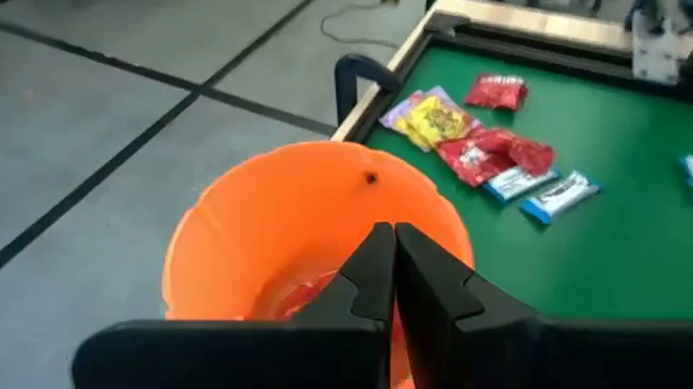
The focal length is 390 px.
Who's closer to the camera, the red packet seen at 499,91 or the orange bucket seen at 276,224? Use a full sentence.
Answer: For the red packet seen at 499,91 versus the orange bucket seen at 276,224, closer to the camera is the orange bucket.
